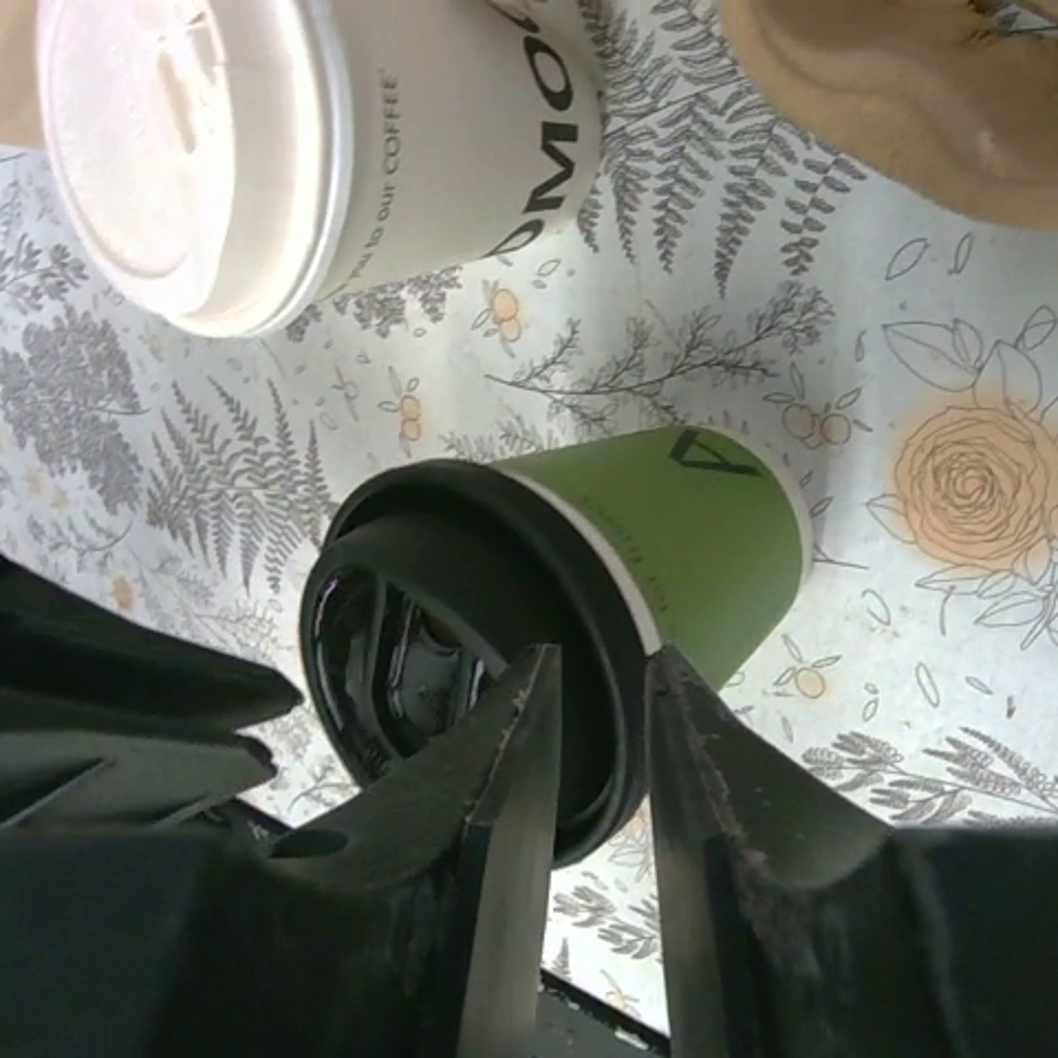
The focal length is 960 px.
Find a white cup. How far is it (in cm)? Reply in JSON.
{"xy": [307, 148], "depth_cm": 17.7}
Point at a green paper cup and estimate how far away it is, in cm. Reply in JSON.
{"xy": [620, 549], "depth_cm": 18.6}
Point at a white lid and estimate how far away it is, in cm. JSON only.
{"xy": [190, 87], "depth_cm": 17.9}
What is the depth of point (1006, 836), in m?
0.034
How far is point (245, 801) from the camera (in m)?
0.506
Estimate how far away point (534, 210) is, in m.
0.252
